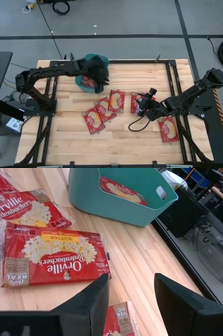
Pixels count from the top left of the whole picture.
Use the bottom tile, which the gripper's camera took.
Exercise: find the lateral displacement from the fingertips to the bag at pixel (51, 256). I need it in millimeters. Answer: left: 117 millimeters
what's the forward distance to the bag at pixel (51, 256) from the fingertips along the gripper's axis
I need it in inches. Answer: 4.7 inches
